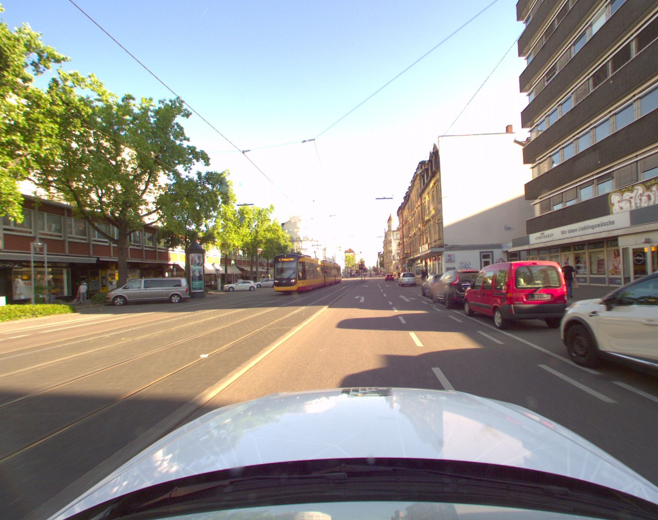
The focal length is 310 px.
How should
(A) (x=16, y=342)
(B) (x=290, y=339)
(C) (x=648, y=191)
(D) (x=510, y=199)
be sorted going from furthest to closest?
1. (D) (x=510, y=199)
2. (C) (x=648, y=191)
3. (A) (x=16, y=342)
4. (B) (x=290, y=339)

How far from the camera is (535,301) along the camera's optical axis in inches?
280

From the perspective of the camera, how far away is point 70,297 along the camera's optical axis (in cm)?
3009

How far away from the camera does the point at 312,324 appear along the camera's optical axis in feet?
34.1

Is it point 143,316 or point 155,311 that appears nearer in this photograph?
point 143,316

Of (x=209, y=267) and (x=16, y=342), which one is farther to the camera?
(x=209, y=267)

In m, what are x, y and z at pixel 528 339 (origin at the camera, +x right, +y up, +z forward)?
(4.70, -1.85, 6.69)

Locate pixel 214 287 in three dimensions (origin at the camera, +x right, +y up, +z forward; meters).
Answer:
(-16.31, -4.01, 46.91)

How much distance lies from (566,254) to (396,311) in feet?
52.7

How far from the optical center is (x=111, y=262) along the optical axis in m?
32.5

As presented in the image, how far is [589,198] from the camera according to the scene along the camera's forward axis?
58.2ft

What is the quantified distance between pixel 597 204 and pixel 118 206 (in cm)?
3120

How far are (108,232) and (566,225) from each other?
3912 centimetres

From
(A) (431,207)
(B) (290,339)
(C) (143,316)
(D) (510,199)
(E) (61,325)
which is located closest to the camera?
(B) (290,339)

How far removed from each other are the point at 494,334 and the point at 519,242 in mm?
20834

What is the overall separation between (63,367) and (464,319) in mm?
10495

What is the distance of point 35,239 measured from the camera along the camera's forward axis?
2542 centimetres

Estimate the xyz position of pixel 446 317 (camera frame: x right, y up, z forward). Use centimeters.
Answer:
(429, -206, 1064)

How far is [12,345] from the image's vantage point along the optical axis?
11370 mm

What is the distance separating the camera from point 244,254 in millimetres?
57030

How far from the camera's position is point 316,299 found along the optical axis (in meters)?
20.7

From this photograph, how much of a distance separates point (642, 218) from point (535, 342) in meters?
12.2

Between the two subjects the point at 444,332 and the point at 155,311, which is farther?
the point at 155,311
